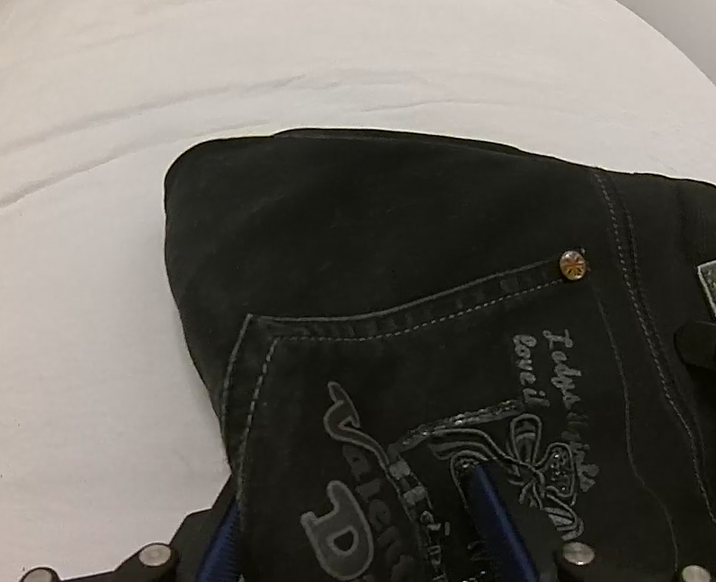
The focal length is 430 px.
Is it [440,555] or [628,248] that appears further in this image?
[628,248]

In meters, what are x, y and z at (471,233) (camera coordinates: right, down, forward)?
(0.039, -0.021, 0.148)

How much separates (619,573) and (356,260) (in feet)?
0.38

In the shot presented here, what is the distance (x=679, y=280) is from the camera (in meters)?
0.15

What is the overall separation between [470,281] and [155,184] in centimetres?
14.9

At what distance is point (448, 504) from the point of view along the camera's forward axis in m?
0.11

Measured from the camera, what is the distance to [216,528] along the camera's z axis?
85 millimetres

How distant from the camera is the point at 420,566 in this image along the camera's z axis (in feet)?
0.32

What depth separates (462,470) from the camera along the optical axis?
112mm

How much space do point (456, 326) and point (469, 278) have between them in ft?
0.06

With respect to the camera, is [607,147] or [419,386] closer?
[419,386]

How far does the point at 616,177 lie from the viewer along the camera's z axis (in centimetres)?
16.8

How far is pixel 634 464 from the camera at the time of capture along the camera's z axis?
119 millimetres

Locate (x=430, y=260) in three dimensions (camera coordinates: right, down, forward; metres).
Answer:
(0.023, -0.010, 0.143)

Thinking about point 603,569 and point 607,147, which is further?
point 607,147

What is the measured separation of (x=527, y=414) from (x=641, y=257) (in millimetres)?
89

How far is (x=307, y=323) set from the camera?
0.13 meters

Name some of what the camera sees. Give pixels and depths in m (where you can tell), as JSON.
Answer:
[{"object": "folded pants", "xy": [434, 307], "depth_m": 0.136}, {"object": "bed", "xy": [11, 221]}, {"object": "printed back pocket", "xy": [399, 454], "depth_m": 0.113}]
